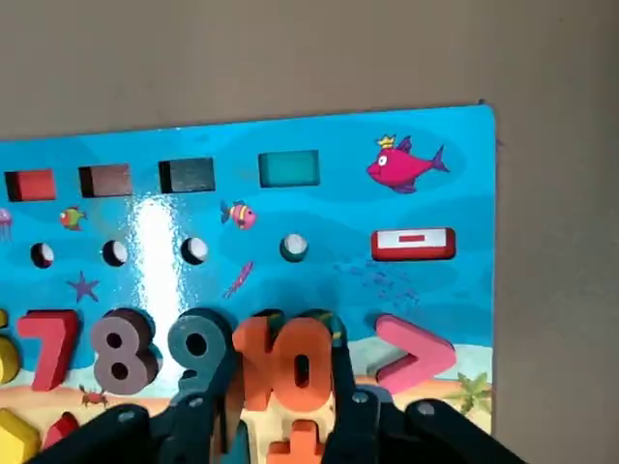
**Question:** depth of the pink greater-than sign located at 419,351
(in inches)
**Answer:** ~5.9in.

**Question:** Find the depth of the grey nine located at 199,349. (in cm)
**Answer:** ~16.8cm.

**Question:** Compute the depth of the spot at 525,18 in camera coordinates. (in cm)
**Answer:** ~13.8cm.

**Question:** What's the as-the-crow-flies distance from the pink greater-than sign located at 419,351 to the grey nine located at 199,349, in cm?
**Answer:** ~9.5cm.

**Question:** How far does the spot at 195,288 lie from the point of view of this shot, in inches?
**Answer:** ~6.6in.

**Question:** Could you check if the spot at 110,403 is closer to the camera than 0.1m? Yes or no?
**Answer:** No.

